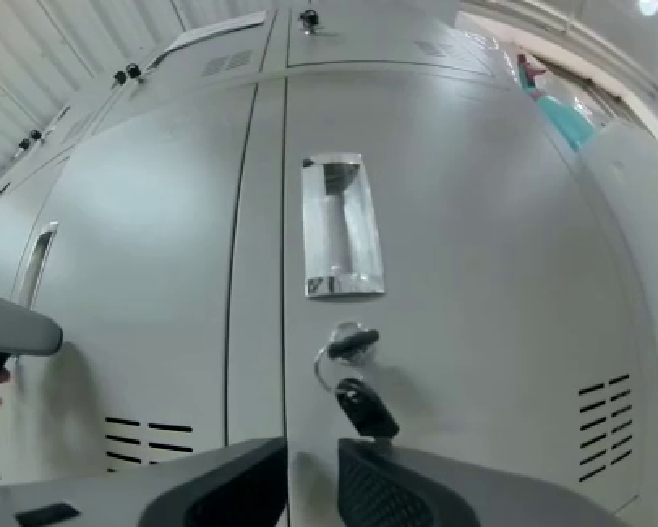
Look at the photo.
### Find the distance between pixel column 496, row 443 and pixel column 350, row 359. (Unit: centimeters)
9.0

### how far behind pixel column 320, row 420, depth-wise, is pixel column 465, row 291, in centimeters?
2.9

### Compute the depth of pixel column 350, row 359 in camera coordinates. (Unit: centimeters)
11.2

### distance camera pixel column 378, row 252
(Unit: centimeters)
13.9

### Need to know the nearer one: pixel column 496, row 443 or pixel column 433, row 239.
pixel column 496, row 443

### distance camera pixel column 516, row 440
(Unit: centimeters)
8.9

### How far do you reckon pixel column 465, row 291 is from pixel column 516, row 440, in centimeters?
8.6

